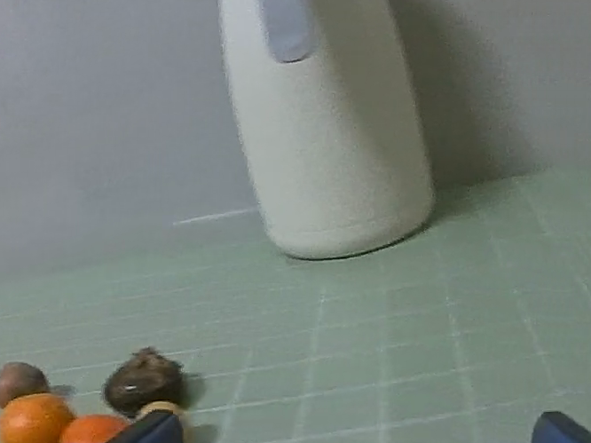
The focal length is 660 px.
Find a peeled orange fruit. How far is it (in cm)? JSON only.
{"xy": [32, 420], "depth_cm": 26.8}
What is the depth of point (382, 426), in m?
0.267
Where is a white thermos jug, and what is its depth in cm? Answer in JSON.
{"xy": [319, 79], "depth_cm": 40.3}
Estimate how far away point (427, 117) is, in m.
0.543
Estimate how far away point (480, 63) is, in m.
0.523
